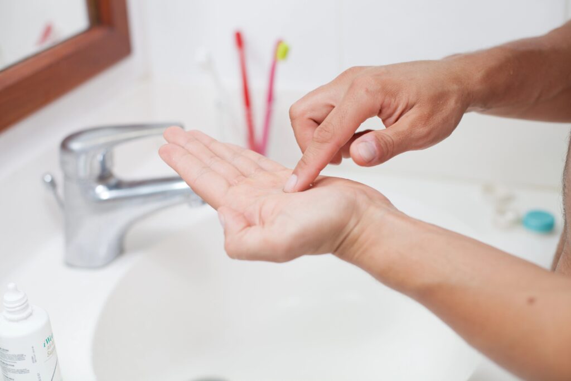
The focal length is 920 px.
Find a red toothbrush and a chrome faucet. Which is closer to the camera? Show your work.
Red toothbrush: pixel (245, 93), depth ≈ 110.6 cm
Chrome faucet: pixel (107, 193), depth ≈ 92.5 cm
Compare the depths: 92.5 < 110.6
Closer: chrome faucet
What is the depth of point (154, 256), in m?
0.989
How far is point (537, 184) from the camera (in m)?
1.065
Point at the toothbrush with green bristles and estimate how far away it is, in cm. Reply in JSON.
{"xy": [277, 57], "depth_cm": 105.9}
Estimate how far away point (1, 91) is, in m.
0.907
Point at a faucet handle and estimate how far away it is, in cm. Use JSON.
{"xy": [100, 146], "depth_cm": 90.0}
